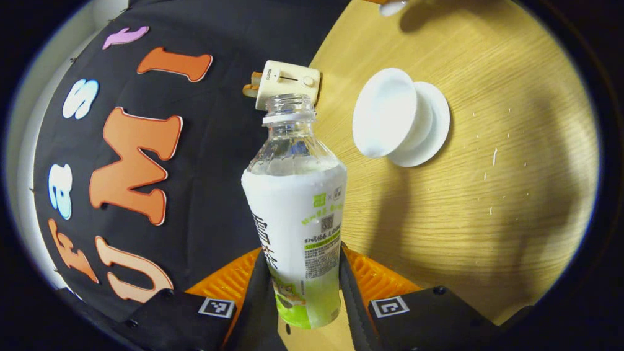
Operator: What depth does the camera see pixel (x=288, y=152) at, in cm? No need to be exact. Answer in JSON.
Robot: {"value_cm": 10}
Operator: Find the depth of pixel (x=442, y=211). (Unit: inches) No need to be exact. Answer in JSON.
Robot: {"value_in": 7}
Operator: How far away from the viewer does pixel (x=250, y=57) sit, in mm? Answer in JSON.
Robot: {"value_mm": 731}
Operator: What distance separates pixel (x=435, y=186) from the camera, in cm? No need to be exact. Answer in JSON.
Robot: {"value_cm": 19}
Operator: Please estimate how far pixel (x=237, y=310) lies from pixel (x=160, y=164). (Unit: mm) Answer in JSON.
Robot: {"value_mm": 653}
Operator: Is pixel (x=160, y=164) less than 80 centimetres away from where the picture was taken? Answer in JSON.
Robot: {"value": true}
